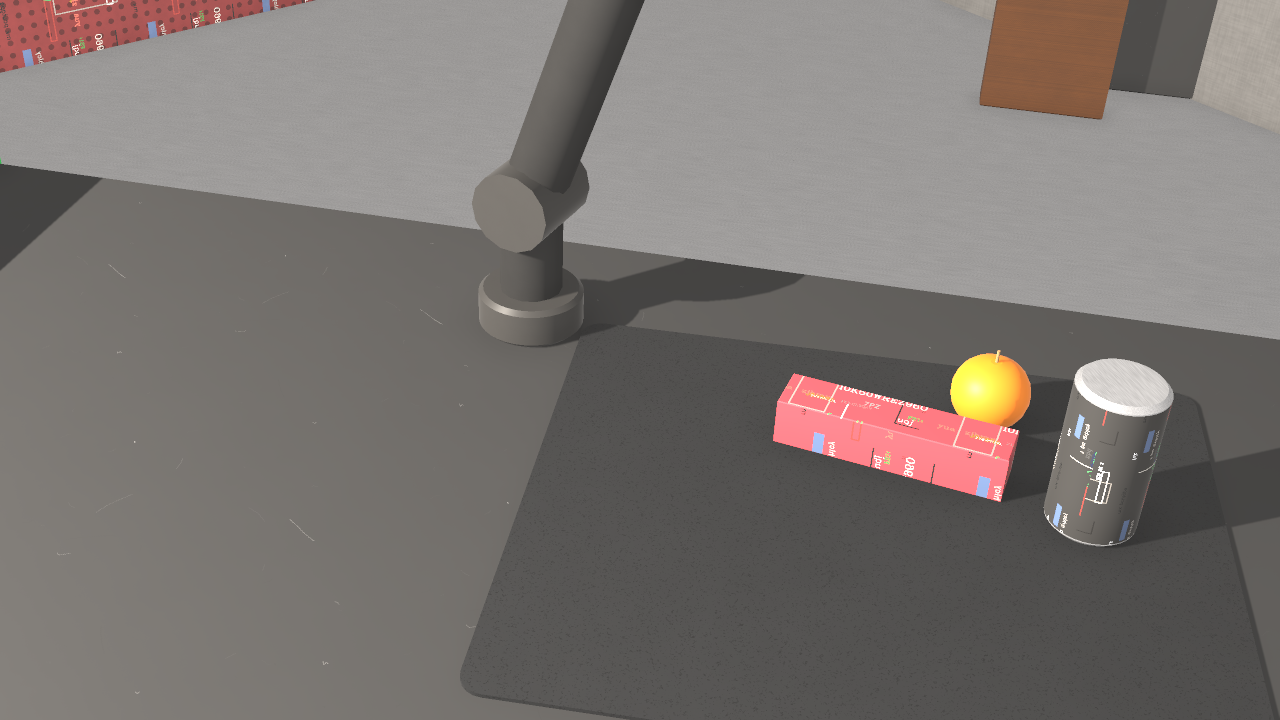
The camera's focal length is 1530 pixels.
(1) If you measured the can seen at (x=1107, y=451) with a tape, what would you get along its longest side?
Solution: 13.4 cm
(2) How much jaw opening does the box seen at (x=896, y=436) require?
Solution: 5.4 cm
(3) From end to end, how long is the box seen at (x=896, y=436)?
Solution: 17.8 cm
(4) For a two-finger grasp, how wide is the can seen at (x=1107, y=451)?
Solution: 6.5 cm
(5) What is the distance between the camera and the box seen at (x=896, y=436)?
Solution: 113.0 cm
